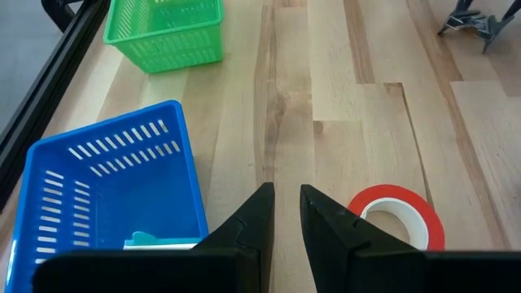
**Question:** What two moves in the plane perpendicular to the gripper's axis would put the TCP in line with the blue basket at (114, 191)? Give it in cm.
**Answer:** The in-plane displacement from the gripper axis to the blue basket at (114, 191) amounts to 13.8 centimeters left and 5.6 centimeters down.

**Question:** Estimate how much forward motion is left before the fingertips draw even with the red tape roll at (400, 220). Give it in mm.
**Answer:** Something like 70 millimeters.

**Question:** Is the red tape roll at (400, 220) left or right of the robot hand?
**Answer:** Going by the photo, right.

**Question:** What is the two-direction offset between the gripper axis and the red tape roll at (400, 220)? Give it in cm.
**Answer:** It's 9.2 centimeters right and 6.1 centimeters down in the gripper's frame.

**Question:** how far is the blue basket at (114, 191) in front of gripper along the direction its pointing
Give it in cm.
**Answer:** Roughly 10.3 centimeters ahead of the tips.

